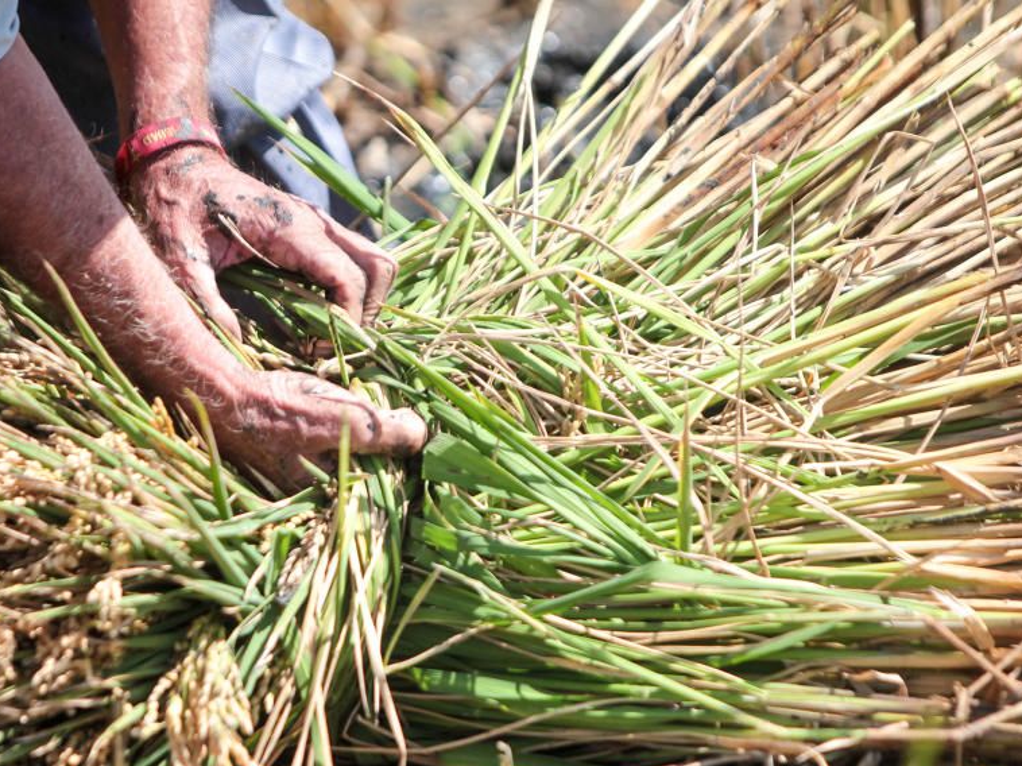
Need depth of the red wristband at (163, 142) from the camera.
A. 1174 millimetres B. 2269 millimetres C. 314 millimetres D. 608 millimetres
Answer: A. 1174 millimetres
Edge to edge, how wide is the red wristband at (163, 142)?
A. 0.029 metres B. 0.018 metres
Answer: B. 0.018 metres
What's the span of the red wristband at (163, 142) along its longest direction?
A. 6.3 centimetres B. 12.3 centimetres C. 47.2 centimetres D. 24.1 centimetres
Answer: A. 6.3 centimetres
